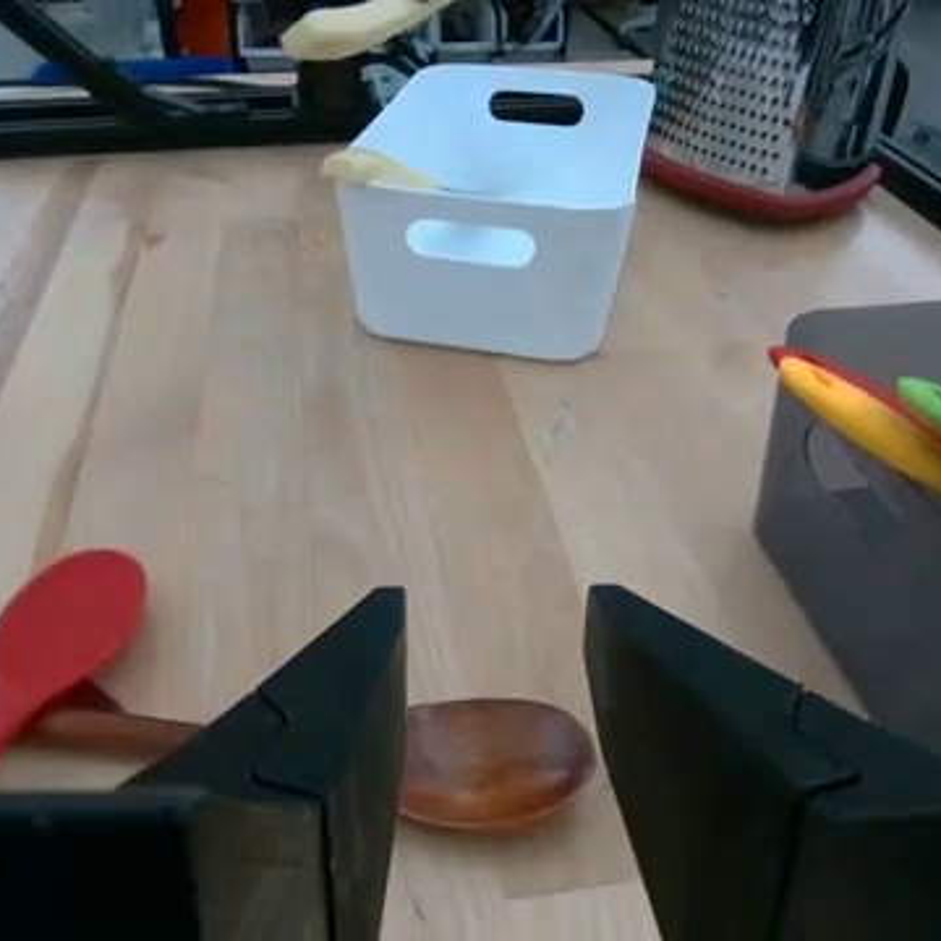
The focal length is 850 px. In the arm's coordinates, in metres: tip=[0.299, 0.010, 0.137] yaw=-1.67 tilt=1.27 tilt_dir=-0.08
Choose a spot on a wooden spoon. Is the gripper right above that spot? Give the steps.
Wooden spoon: at (497, 761)
Where the gripper would land: below the image
Error right in the image ≈ 0.008 m
Error up in the image ≈ 0.063 m
Image right, in the arm's axes = (cos(yaw), sin(yaw)) = (cos(-1.67), sin(-1.67)) = (-0.099, -0.995)
Image up, in the arm's axes = (-sin(yaw), cos(yaw)) = (0.995, -0.099)
Move = error right × image right + error up × image up = 0.008 × (-0.099, -0.995) + 0.063 × (0.995, -0.099) = (0.062, -0.014) m
Goal = tip + move = (0.299, 0.010) + (0.062, -0.014) = (0.361, -0.004) m
Distance to move = √(0.062² + (-0.014)²) = 0.064 m
Lined up (within 0.02 m)? 0.064 ≥ 0.02, so no
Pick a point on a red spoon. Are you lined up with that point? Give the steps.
Red spoon: at (69, 623)
Where the gripper would land: below the image
Error right in the image ≈ -0.127 m
Error up in the image ≈ 0.110 m
Image right, in the arm's axes = (cos(yaw), sin(yaw)) = (cos(-1.67), sin(-1.67)) = (-0.099, -0.995)
Image up, in the arm's axes = (-sin(yaw), cos(yaw)) = (0.995, -0.099)
Move = error right × image right + error up × image up = -0.127 × (-0.099, -0.995) + 0.110 × (0.995, -0.099) = (0.122, 0.115) m
Goal = tip + move = (0.299, 0.010) + (0.122, 0.115) = (0.421, 0.125) m
Distance to move = √(0.122² + 0.115²) = 0.168 m
Lined up (within 0.02 m)? 0.168 ≥ 0.02, so no
